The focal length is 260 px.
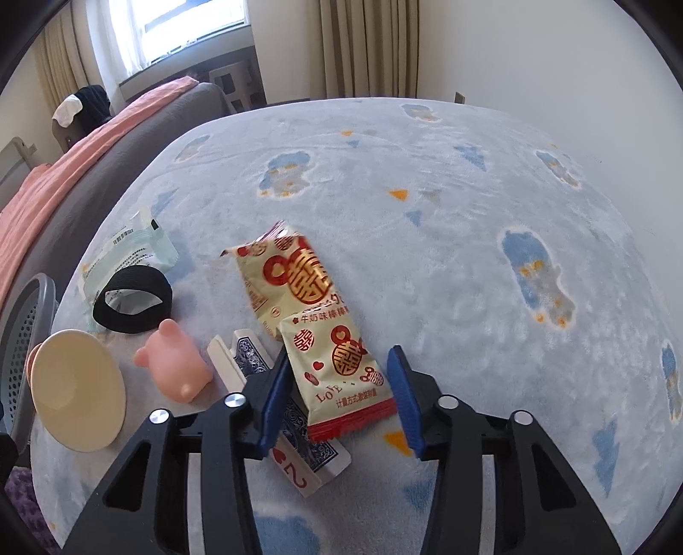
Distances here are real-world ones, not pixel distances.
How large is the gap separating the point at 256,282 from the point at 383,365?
0.08 m

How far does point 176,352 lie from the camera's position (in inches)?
4.25

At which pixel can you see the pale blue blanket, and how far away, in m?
(449,239), 0.168 m

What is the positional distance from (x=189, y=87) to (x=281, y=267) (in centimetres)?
104.9

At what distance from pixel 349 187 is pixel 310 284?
11.4cm

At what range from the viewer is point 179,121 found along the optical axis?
0.59m

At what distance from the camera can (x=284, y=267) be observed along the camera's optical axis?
132mm

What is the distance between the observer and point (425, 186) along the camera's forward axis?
0.665ft

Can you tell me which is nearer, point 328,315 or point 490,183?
point 328,315

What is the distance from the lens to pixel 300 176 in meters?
0.22

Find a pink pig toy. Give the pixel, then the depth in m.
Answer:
(174, 366), 0.103 m

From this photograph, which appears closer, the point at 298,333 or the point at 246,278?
the point at 298,333

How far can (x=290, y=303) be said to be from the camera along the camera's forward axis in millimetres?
130

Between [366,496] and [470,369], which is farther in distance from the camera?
[470,369]

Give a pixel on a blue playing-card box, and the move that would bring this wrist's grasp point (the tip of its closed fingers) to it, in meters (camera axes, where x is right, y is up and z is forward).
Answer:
(308,452), offset (-0.015, -0.033, -0.037)

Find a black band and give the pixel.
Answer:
(132, 305)

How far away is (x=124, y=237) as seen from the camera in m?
0.15

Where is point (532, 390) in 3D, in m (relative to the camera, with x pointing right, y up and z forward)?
(0.103, -0.057, 0.106)

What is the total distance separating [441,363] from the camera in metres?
0.12

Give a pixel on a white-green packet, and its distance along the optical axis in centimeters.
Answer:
(128, 248), 14.6 centimeters

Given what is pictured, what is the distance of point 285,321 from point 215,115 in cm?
103.6

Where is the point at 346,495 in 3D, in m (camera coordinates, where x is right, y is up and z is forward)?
(0.002, -0.094, 0.090)
